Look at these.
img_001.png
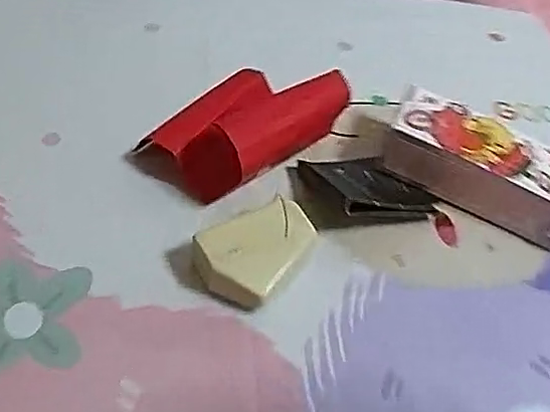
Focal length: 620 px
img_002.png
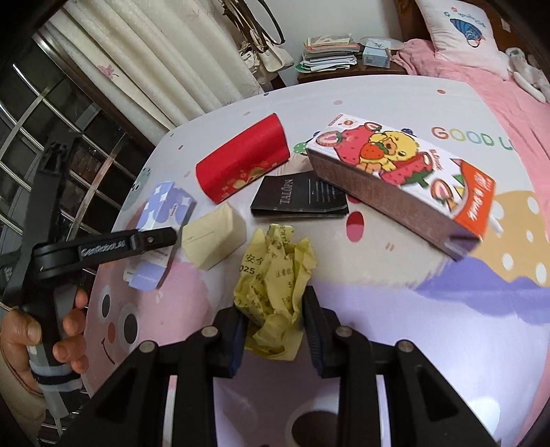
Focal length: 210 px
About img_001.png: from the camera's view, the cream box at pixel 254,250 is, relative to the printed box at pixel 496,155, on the left.
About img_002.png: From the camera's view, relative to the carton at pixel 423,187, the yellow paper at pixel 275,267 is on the left.
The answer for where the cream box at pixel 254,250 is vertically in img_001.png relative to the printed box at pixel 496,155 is down.
